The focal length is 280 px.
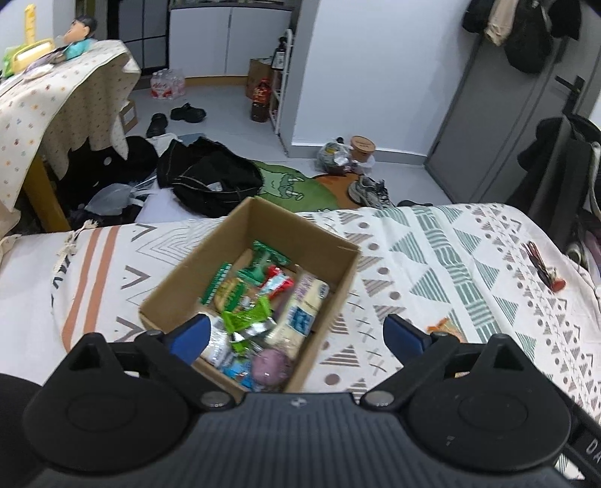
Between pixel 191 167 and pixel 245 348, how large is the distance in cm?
78.4

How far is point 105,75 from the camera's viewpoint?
490mm

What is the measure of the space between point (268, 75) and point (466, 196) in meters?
1.39

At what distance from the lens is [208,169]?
88.5 cm

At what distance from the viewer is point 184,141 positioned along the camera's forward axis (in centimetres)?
136.1

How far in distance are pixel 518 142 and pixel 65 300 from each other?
5.376 feet

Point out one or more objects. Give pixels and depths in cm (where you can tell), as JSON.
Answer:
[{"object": "cloth-covered table", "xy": [56, 101]}, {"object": "patterned bedspread", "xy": [451, 263], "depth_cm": 45.4}, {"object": "open cardboard box", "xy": [319, 237], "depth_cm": 33.1}]

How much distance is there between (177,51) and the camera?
5.509 feet

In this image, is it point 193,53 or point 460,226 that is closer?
point 460,226

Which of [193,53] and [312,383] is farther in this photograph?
[193,53]

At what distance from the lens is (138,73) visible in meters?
0.48

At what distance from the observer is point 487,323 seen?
0.38m

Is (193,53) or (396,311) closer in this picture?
(396,311)

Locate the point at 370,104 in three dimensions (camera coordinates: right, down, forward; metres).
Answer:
(0.373, -0.746, 1.261)

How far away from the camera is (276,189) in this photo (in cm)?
121.1

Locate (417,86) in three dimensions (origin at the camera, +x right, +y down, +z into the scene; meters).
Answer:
(0.640, -0.872, 1.207)

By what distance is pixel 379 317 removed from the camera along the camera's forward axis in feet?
1.18

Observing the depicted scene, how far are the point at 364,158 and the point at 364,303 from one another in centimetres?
112.2
